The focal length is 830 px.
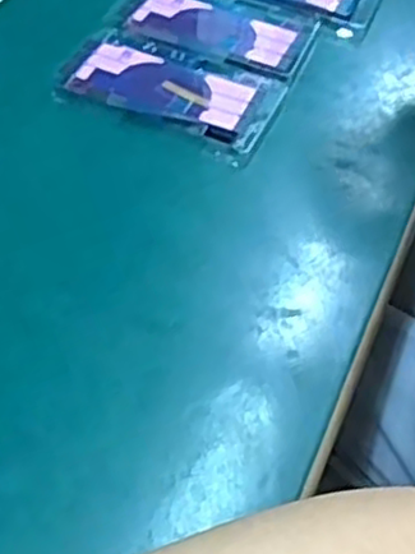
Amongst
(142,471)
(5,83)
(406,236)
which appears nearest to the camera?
(142,471)

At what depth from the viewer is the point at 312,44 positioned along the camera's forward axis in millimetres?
540

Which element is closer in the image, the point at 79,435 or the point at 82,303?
the point at 79,435

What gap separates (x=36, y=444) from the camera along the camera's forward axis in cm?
33.6

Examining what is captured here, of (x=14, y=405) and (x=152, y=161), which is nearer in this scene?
(x=14, y=405)

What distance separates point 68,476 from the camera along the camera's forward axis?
1.079ft

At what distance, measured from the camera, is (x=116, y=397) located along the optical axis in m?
0.357

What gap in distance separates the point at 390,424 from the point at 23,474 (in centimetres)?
37.0

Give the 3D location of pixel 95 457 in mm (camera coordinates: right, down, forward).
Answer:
(-46, 74, 337)

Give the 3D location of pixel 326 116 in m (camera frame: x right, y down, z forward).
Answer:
(0.070, -0.095, 0.494)

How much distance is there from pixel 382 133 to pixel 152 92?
13.6 centimetres

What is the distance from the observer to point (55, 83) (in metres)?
0.485

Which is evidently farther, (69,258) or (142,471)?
(69,258)

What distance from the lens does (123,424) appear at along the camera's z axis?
0.349 meters

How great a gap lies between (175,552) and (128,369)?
0.117m

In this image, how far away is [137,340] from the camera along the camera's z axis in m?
0.380

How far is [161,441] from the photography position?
1.135 feet

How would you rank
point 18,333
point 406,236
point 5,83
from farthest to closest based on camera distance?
point 5,83 → point 406,236 → point 18,333

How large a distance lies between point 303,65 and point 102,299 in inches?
8.69

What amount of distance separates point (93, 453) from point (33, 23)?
313 millimetres

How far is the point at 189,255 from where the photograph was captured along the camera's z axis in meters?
0.419

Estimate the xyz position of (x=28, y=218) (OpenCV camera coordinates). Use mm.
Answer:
(-90, -29, 417)

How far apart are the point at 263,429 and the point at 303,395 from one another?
26 millimetres
